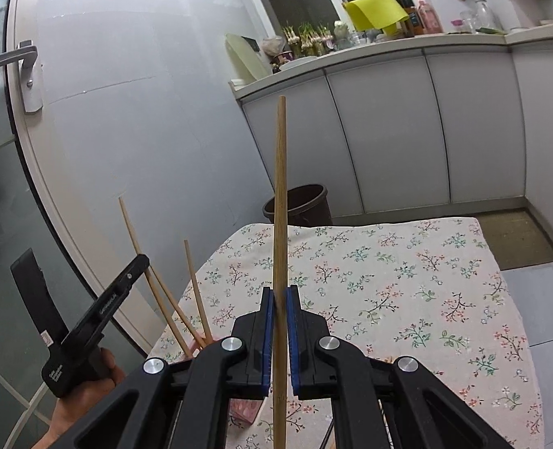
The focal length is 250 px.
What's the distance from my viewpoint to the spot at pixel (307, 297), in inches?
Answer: 16.8 in.
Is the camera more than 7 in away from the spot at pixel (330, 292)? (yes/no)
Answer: Yes.
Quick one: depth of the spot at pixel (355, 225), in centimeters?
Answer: 111.4 cm.
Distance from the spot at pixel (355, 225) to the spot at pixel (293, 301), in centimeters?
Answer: 106.9 cm.
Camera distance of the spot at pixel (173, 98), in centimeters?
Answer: 70.5 cm.
